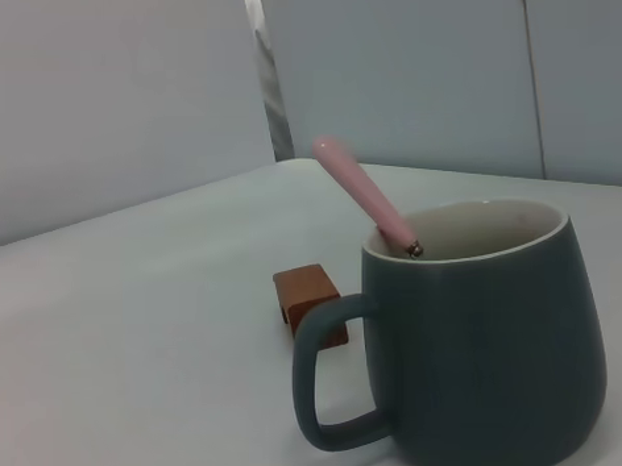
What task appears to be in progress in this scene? Possibly placing or stirring a utensil in a mug
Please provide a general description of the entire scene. A dark grey-green mug with a pale interior stands on a white surface, with a pink-handled utensil resting in it. A small reddish-brown block lies beside the handle of the mug. Plain pale grey panels are visible in the background.
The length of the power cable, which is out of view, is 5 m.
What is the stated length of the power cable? The stated length of the power cable is 5 m.
i need the depth for the spoon at (364, 195)
Answer in cm. 31.9 cm
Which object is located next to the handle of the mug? A small brown block
